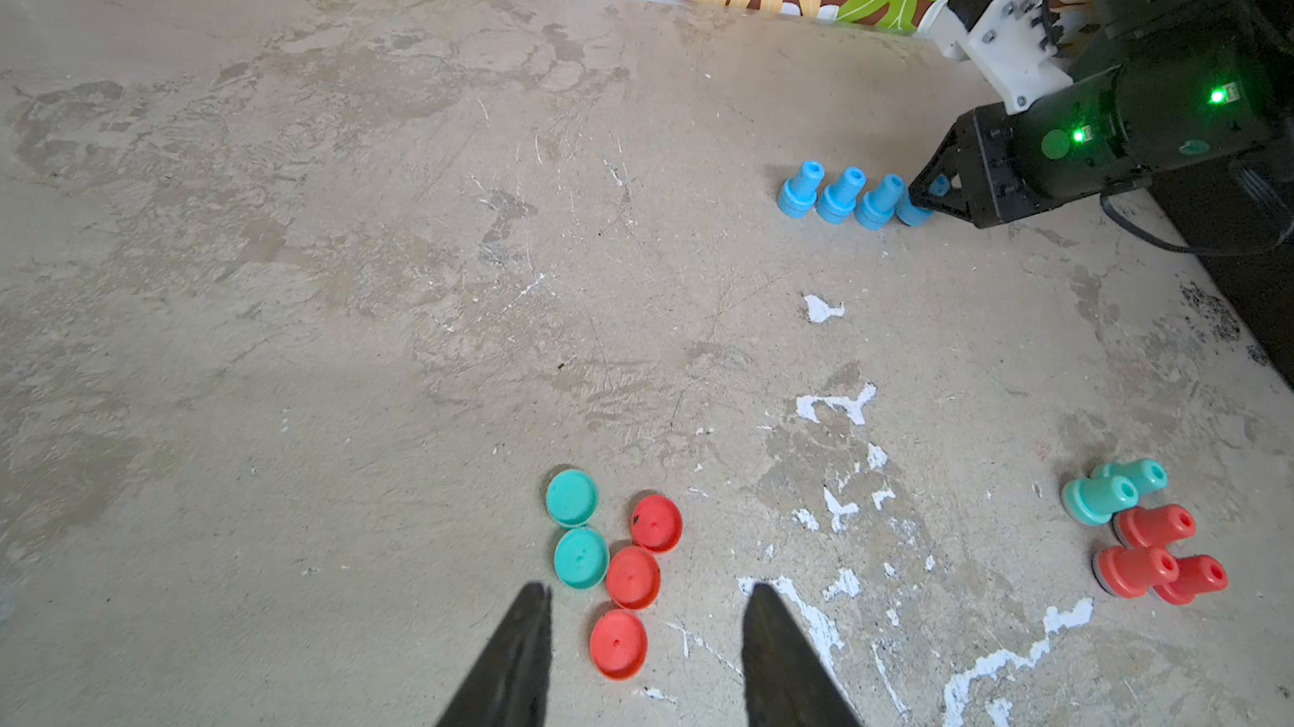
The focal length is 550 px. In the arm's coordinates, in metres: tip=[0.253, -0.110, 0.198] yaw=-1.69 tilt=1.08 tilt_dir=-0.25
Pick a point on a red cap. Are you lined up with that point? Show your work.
Red cap: at (617, 646)
Going straight down, the gripper lands at: (553, 672)
Gap right in the picture ≈ 0.028 m
Gap up in the picture ≈ 0.009 m
Picture right, in the arm's axes = (cos(yaw), sin(yaw)) = (cos(-1.69), sin(-1.69)) = (-0.119, -0.993)
Picture up, in the arm's axes = (-sin(yaw), cos(yaw)) = (0.993, -0.119)
Move = gap right × picture right + gap up × picture up = 0.028 × (-0.119, -0.993) + 0.009 × (0.993, -0.119) = (0.006, -0.029) m
New position = tip + move = (0.253, -0.110) + (0.006, -0.029) = (0.259, -0.139) m
Distance to move = √(0.006² + (-0.029)²) = 0.030 m
Lined up (within 0.02 m)? 0.030 ≥ 0.02, so no
